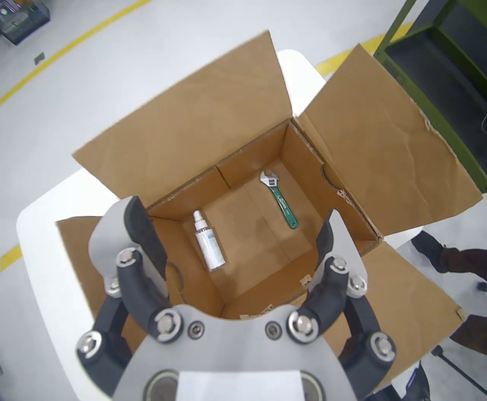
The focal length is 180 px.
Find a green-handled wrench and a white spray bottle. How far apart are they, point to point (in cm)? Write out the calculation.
Green-handled wrench: pixel (279, 199), depth: about 42.3 cm
White spray bottle: pixel (207, 243), depth: about 39.6 cm
Difference across the image: about 19.0 cm
Depth difference = 42.3 - 39.6 = 2.7 cm
Distance = sqrt(difference across the image^2 + depth difference^2) = sqrt(19.0^2 + 2.7^2) = 19.2 cm
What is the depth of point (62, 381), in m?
0.415
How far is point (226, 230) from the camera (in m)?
0.435
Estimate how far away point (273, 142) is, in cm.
34.8
